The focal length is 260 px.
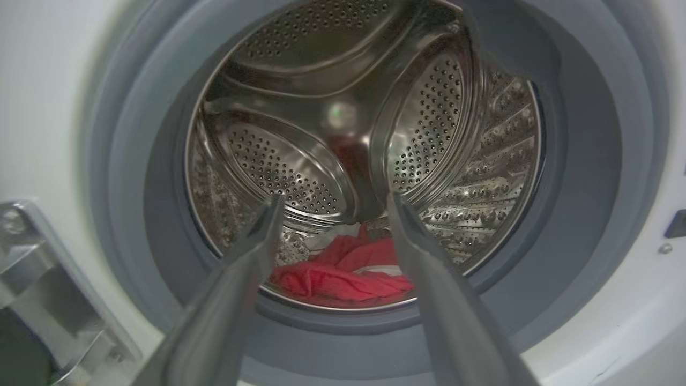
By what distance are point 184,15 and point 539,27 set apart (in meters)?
0.171

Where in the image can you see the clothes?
[343,276]

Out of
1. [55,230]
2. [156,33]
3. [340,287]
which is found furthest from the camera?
[340,287]

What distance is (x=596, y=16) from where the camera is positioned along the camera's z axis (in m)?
0.102

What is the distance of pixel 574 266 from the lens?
0.642 feet

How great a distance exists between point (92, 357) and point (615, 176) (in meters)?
0.360

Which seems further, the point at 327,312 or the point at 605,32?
the point at 327,312

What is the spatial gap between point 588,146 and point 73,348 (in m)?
0.363

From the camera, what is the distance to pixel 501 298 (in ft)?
0.801

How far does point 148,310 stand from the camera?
0.173 meters

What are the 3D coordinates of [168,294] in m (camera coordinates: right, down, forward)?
(-0.113, 0.070, 0.168)

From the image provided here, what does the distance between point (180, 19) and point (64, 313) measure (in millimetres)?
191

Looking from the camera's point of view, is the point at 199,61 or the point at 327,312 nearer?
the point at 199,61

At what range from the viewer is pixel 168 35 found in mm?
104

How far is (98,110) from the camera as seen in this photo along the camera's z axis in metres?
0.118

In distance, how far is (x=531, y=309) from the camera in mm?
217

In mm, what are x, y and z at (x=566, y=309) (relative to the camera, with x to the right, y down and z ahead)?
(172, 94, 194)

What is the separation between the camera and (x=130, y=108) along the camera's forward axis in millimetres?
117
